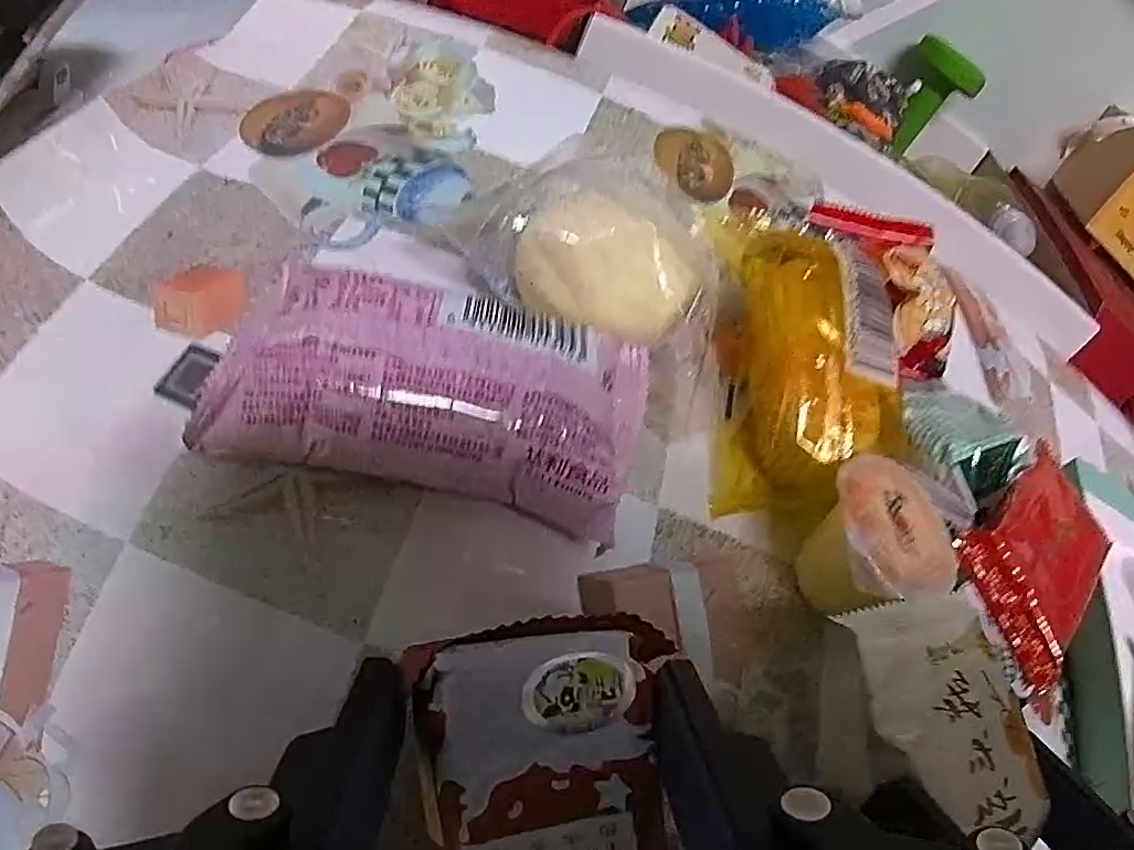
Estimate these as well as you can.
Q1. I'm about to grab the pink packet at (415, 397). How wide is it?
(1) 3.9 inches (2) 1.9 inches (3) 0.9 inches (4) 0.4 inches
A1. 2

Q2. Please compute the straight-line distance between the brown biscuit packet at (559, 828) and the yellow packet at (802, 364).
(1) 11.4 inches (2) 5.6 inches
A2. 2

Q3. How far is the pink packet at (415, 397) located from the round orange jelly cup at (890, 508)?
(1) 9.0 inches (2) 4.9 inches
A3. 2

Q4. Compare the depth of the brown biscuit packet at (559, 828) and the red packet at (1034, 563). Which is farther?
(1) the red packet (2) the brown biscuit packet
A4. 1

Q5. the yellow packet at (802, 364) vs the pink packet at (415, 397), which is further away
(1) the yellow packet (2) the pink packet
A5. 1

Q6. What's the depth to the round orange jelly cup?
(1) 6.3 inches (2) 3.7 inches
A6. 1

